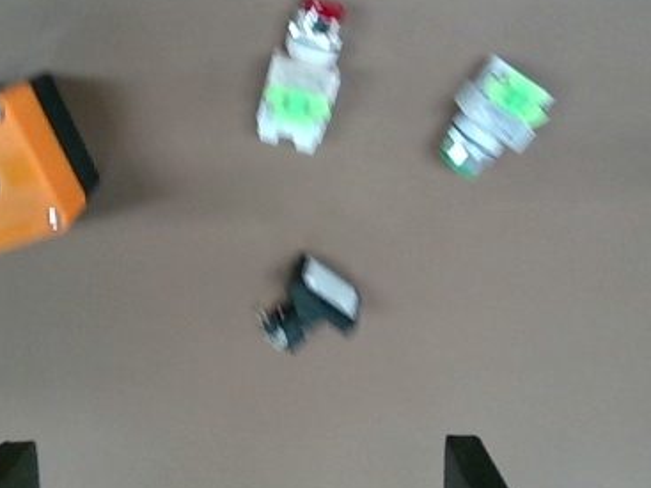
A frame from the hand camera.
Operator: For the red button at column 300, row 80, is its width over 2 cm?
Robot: Yes
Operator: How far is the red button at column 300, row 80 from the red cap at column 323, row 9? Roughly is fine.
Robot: 4 cm
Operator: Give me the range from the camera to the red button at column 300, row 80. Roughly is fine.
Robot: 38 cm
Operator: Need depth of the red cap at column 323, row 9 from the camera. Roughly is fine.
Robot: 37 cm
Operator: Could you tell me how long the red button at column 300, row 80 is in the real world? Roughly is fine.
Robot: 8 cm
